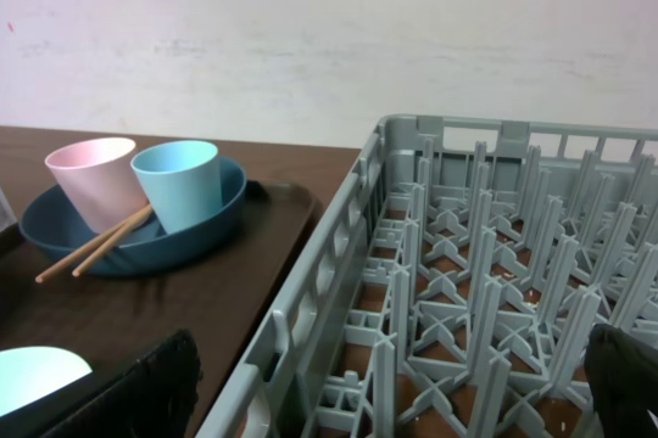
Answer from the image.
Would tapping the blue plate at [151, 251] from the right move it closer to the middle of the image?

no

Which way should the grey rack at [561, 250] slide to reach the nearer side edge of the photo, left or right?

right

